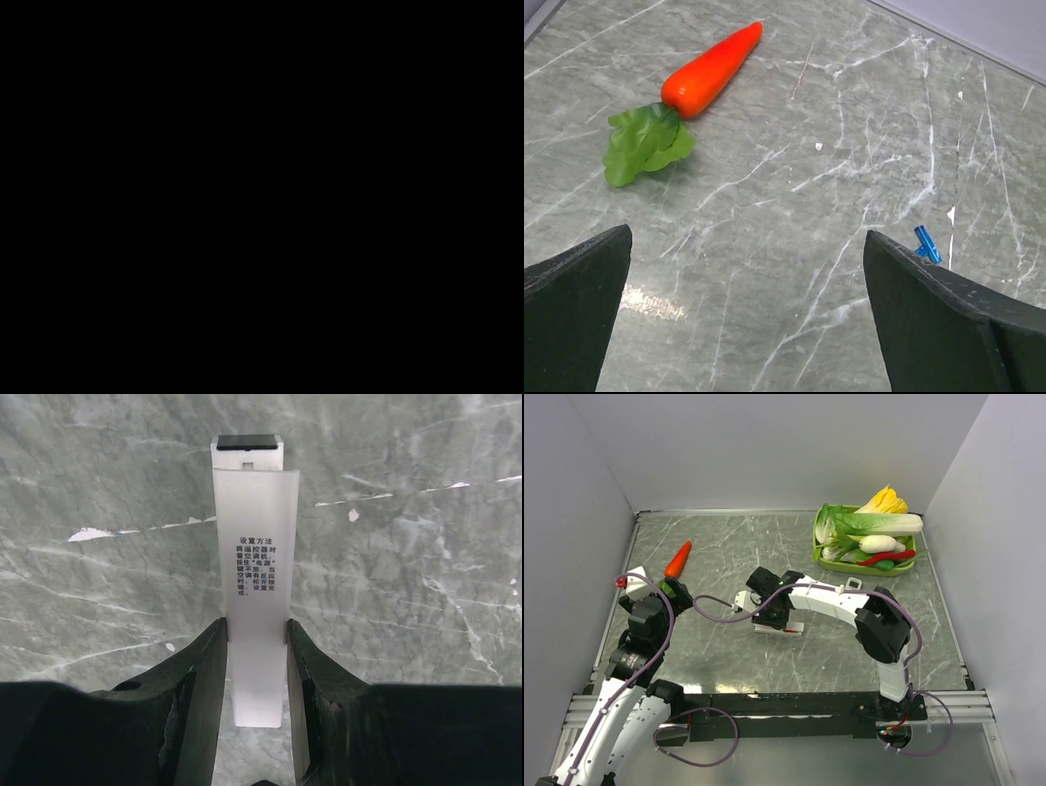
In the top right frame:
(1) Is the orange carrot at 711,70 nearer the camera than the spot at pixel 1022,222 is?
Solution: yes
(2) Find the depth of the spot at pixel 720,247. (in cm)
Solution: 37.5 cm
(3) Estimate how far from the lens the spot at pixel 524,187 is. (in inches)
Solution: 13.4 in
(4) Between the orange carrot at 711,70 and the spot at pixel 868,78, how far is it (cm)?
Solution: 22.1 cm
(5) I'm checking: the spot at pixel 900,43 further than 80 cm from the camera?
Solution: no
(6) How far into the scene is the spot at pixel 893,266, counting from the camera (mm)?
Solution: 118 mm
